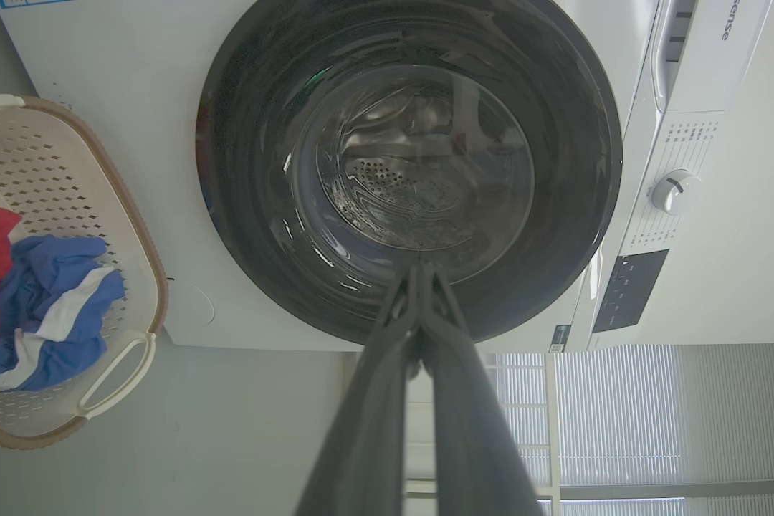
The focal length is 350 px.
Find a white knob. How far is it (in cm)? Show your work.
Location: (677, 190)
Endpoints: (666, 212), (688, 173)
Size in pixels = sqrt((688 - 666)**2 + (212 - 173)**2) = 45 px
Physical size ~ 5.5 cm
Depth = focal length * physical size / size in pixels = 350 * 5.5 / 45 = 42.8 cm
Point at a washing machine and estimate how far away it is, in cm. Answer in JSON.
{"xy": [349, 138], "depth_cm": 45.6}
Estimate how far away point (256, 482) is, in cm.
95.9
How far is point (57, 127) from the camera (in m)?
0.333
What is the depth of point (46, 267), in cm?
36.6
